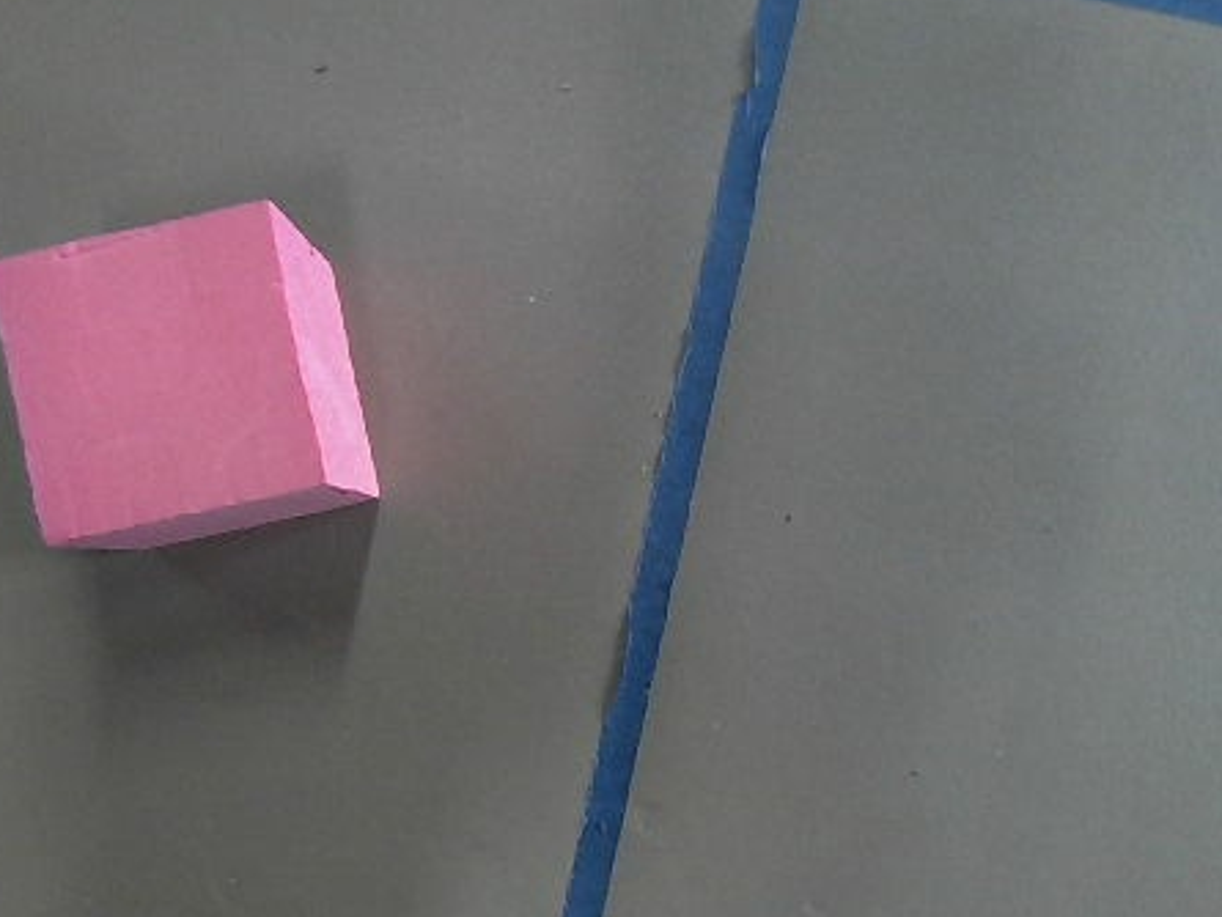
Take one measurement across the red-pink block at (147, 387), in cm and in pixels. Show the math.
True size ≈ 7.8 cm
Endpoints: (17, 416), (346, 343)
Apparent size = √((346 - 17)² + (416 - 343)²) = 337 px
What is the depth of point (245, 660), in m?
0.33
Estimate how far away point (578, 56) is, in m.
0.32
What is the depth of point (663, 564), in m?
0.32
